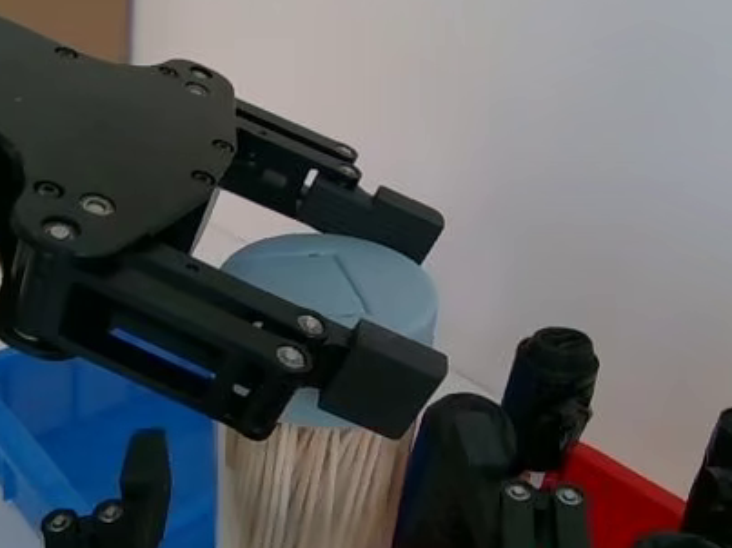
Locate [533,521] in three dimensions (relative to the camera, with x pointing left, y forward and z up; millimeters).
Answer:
(-31, 143, -47)

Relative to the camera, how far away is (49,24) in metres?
0.735

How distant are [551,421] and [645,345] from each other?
0.600 feet

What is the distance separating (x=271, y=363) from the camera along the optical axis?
0.382 feet

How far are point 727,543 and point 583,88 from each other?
288mm

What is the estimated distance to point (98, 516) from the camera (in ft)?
0.459

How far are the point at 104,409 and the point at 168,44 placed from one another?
0.459 metres

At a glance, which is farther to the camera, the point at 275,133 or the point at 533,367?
the point at 533,367

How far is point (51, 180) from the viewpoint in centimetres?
11.6

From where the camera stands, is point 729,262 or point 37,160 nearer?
point 37,160

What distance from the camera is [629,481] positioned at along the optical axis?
1.400 feet

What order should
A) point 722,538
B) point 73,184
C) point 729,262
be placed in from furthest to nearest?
point 729,262 > point 722,538 > point 73,184

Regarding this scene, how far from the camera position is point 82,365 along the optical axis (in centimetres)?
46.0

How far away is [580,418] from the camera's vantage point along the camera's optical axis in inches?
13.94

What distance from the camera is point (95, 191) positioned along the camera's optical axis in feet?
0.389

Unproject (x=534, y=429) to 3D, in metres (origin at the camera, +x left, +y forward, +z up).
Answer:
(-0.080, 0.360, -0.074)

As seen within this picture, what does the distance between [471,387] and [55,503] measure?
1.183 ft

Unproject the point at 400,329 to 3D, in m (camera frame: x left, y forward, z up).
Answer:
(-0.007, 0.148, -0.011)

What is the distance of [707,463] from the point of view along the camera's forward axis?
0.324 m

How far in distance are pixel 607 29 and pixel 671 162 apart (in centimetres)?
9.4

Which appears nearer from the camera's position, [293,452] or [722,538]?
[293,452]

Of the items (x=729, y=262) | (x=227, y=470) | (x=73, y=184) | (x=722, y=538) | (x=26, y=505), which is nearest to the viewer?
(x=73, y=184)

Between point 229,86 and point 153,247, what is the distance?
0.068m
